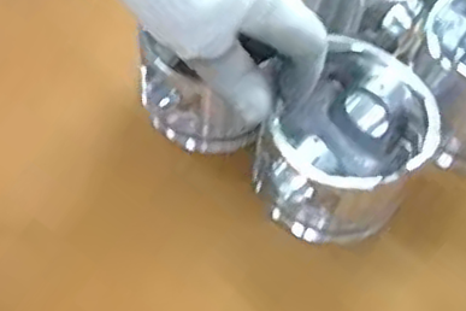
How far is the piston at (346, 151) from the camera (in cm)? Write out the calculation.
Endpoints: (406, 65), (284, 228)
Real size ~ 11.5 cm
Size in the image = sqrt((406 - 284)**2 + (228 - 65)**2) = 204 px
Focal length ~ 770 px
Depth = focal length * real size / size in the image = 770 * 11.5 / 204 = 43.4 cm
